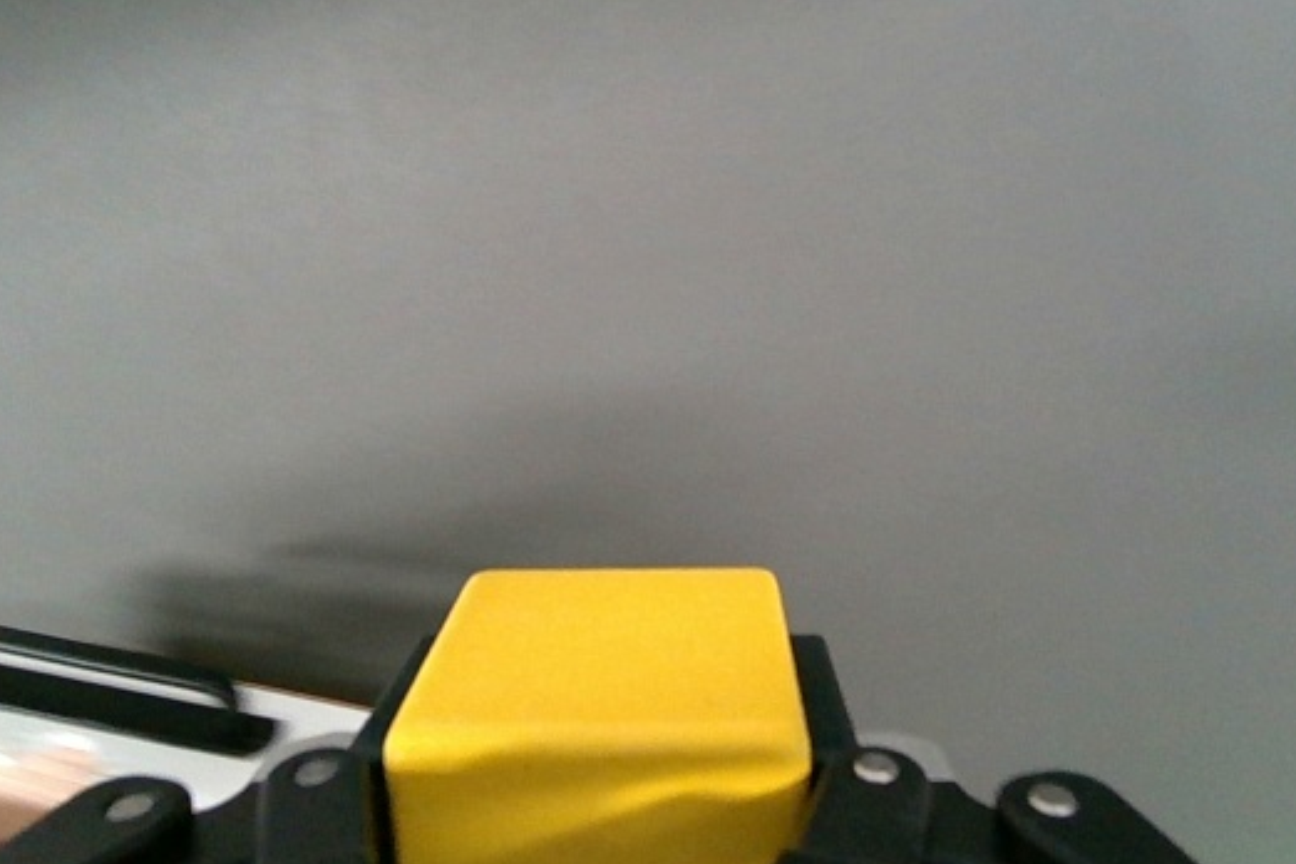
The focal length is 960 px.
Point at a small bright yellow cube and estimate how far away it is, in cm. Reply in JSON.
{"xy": [599, 758], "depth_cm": 11.2}
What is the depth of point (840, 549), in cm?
56.8
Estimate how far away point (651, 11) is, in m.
0.499
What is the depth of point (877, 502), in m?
0.556
